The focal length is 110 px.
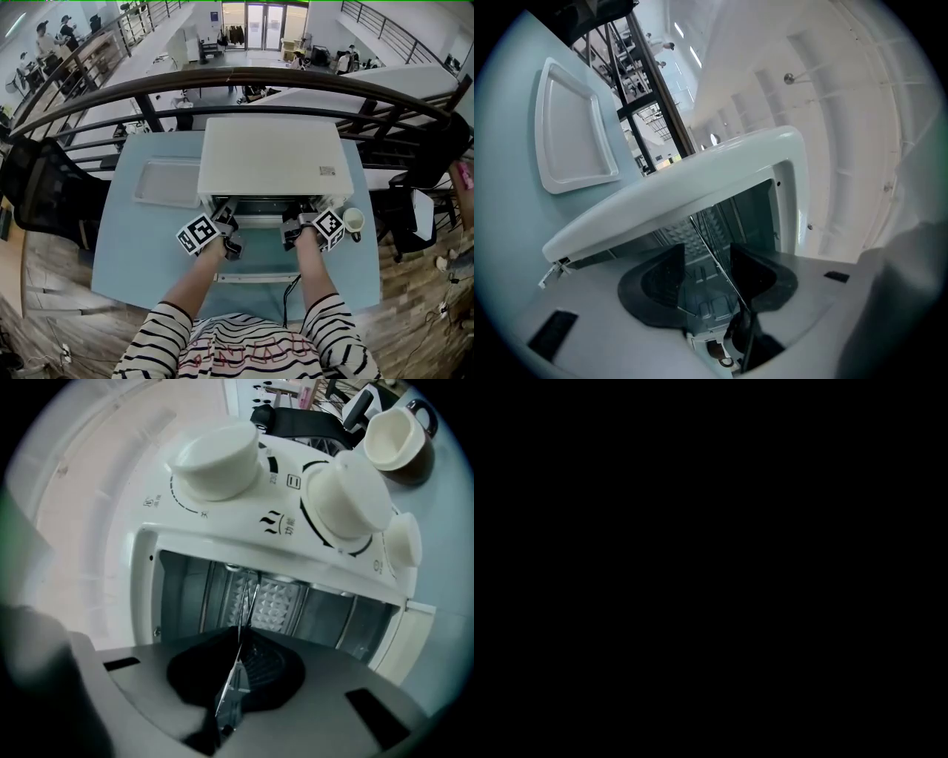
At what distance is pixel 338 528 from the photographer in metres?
0.037

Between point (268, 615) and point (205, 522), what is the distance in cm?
31.5

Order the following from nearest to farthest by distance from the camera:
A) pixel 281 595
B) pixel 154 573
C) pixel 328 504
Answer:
pixel 328 504 → pixel 154 573 → pixel 281 595

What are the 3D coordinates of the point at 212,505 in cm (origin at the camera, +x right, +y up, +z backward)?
(-1.2, 2.8, -4.3)

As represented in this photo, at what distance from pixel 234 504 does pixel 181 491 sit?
27 millimetres

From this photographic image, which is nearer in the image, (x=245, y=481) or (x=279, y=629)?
(x=245, y=481)

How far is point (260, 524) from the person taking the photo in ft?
0.142

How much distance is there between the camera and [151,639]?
0.060m

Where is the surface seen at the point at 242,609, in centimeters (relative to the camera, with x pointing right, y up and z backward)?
(0.6, -10.5, -30.7)

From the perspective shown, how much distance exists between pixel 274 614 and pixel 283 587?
3.31 inches

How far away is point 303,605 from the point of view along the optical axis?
0.274m

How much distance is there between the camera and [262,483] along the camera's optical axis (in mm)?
40

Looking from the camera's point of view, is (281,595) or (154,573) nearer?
(154,573)

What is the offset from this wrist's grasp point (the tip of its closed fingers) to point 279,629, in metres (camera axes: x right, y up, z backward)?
(0.124, -0.116, -0.198)

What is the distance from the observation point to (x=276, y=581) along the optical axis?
0.980 ft

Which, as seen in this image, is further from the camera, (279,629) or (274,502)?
(279,629)

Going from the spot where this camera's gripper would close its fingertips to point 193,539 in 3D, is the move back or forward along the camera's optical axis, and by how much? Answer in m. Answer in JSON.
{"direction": "back", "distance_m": 0.057}

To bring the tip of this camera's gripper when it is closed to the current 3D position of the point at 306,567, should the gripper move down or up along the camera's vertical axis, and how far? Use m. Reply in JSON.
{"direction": "up", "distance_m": 0.055}

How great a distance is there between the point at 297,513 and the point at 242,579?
26.5 centimetres

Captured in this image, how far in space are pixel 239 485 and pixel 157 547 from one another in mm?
53

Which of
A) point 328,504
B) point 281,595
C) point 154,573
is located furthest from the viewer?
point 281,595

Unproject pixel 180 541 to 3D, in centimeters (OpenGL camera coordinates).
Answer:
(-2.9, 1.5, -5.0)

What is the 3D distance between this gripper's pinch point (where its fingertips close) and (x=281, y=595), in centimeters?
22.9

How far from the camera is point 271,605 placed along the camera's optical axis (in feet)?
0.995

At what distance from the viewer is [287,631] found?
0.980 feet

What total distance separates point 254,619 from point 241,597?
3.14 inches

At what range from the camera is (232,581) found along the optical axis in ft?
0.997
